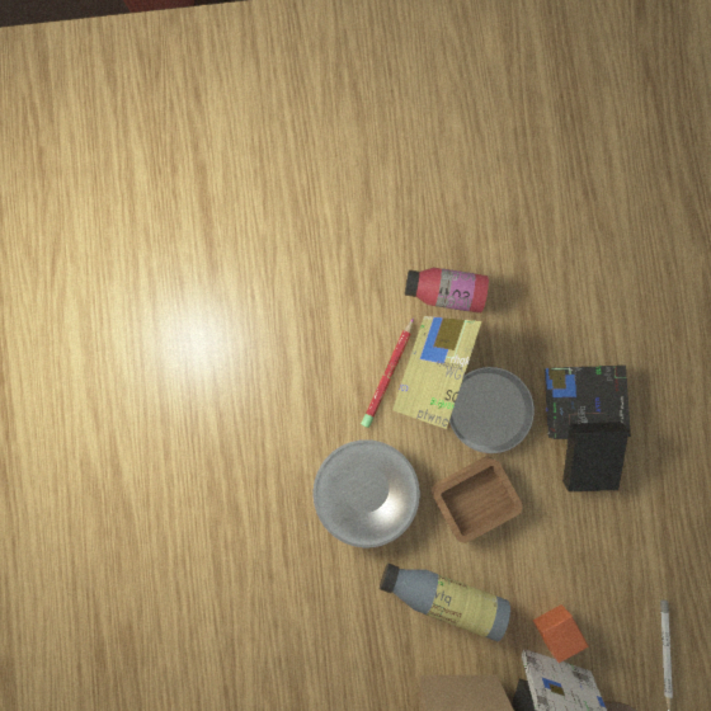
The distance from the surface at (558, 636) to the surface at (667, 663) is 0.139 m.
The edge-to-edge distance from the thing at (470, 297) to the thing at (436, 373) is 0.012 m.
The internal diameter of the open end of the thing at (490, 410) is 0.095 m.
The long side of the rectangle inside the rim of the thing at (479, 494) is 0.068 m.
